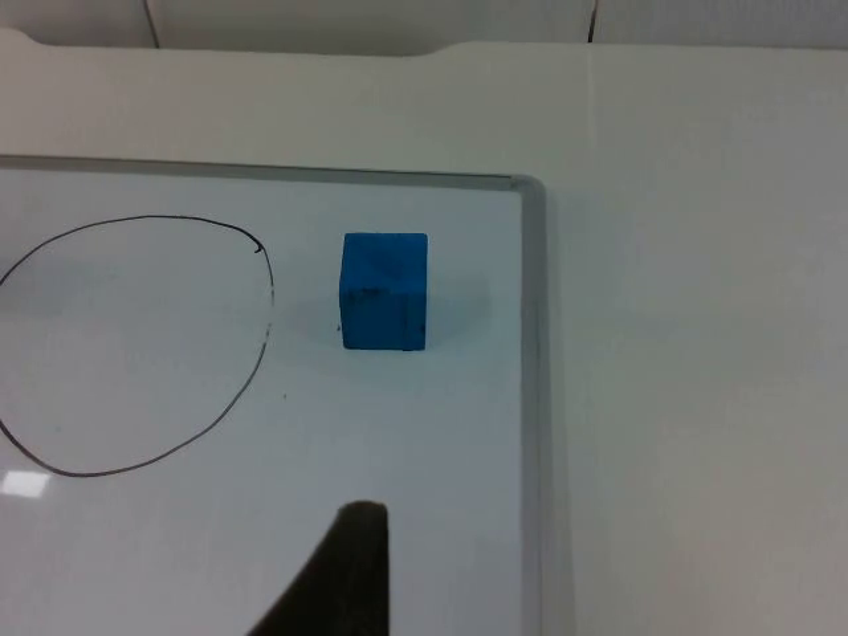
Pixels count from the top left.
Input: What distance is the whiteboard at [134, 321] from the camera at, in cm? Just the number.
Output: 49.4
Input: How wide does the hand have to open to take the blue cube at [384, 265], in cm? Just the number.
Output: 4.7
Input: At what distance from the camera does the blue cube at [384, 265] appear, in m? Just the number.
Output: 0.450
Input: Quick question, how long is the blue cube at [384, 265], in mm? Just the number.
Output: 67
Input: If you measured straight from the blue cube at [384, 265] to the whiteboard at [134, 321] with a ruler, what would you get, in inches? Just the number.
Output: 6.4
